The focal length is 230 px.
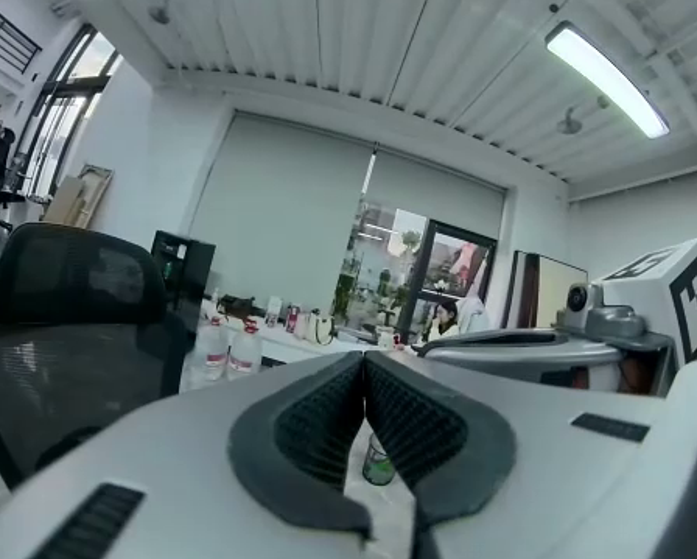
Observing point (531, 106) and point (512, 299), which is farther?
point (512, 299)

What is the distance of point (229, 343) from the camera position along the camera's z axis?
6.650ft

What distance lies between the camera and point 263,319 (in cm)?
263.4

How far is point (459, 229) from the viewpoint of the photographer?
2.729 metres

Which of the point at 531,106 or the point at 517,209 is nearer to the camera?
the point at 531,106

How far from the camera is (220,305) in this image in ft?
8.093

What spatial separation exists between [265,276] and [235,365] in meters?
1.032

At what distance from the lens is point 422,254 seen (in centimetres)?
276.6

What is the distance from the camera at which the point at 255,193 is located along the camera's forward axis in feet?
8.335

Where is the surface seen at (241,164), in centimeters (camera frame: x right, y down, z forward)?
(-131.0, -134.5, 249.7)

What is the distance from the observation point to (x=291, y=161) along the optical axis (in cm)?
252.7

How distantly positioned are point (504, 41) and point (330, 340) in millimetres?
3119

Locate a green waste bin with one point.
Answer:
(377, 466)

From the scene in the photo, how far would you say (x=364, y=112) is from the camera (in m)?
2.173

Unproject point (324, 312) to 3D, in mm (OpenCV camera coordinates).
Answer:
(-276, 377, 2723)

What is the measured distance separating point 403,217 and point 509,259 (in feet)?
4.639

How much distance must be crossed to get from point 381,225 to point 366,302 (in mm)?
950
